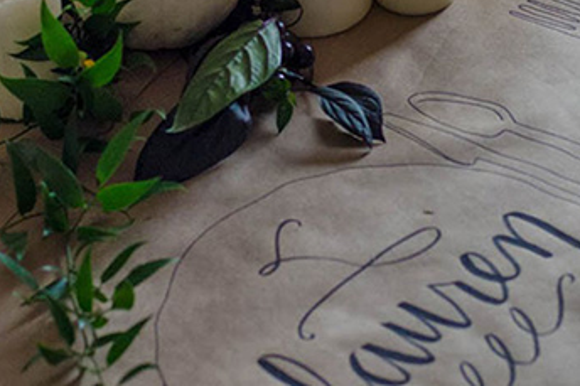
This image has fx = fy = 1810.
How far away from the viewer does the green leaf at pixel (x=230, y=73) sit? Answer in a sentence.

It's about 1024mm away.

